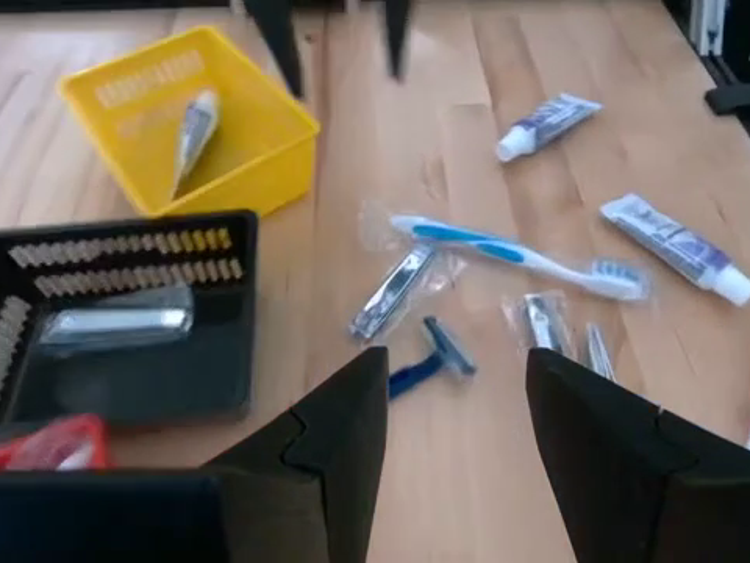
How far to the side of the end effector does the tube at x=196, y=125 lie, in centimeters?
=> 16.2 centimeters to the left.
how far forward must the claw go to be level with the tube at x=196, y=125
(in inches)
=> 10.5 inches along the approach axis.
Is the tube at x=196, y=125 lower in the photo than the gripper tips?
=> No.
